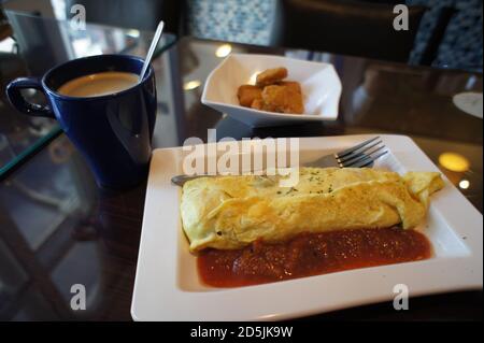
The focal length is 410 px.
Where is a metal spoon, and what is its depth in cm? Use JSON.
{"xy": [152, 48], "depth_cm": 30.2}
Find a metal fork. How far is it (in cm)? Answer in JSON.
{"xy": [328, 160], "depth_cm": 35.6}
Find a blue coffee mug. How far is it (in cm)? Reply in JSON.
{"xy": [100, 116], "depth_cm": 28.9}
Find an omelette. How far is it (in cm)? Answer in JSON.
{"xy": [301, 204], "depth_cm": 29.7}
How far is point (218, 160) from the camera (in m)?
0.345
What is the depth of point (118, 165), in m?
0.325
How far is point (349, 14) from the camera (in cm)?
57.4
